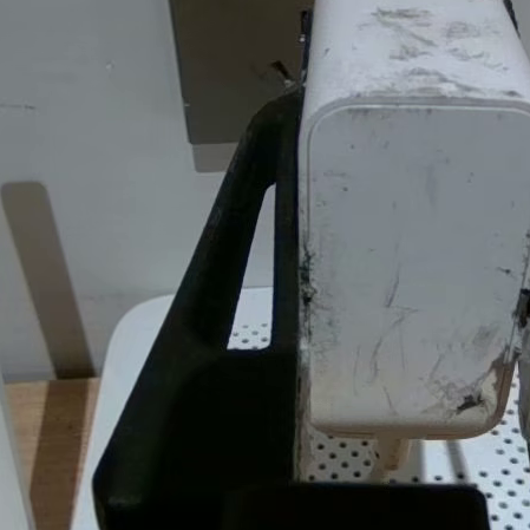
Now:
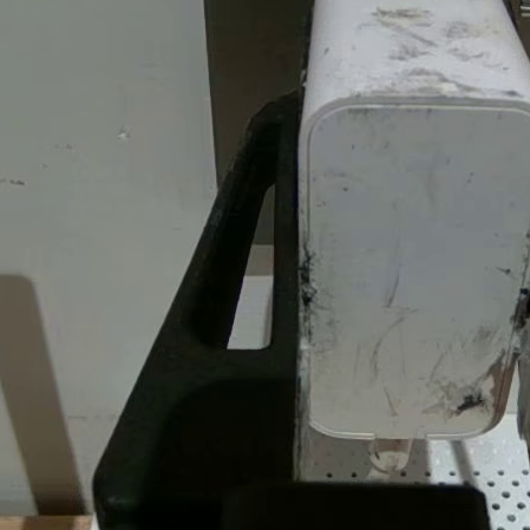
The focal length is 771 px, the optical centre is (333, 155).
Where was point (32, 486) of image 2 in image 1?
[51, 358]
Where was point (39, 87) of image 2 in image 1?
[44, 34]
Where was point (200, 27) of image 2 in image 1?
out of view
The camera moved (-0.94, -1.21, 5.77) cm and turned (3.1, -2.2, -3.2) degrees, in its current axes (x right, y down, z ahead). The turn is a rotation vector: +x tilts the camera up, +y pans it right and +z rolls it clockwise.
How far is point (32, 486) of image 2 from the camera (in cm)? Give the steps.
In image 1: (51, 358)
Lens distortion: small
Without the rotation = (51, 358) rotated by (-3.1, 2.2, 3.2) degrees = (68, 385)
Shift in y = 385 − 486 = -101 px
Pixels from centre = 385 − 155 = 230 px
Depth = (focal length × move down − pixels from centre × move ahead) / shift = (771 × (-1.21) − 230 × 5.77) / (-101) = (-932.91 − 1327.1) / (-101) = -2260.01 / (-101) = 22.4 cm
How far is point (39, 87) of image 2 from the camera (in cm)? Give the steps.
In image 1: (44, 34)
Lens distortion: small
Without the rotation = (44, 34) rotated by (-3.1, 2.2, 3.2) degrees = (85, 63)
Shift in x = 85 − 39 = 46 px
Pixels from centre = 85 − 333 = -248 px
Depth = (focal length × move right − pixels from centre × move ahead) / shift = (771 × (-0.94) − (-248) × 5.77) / 46 = (-724.74 − (-1430.96)) / 46 = 706.22 / 46 = 15.4 cm
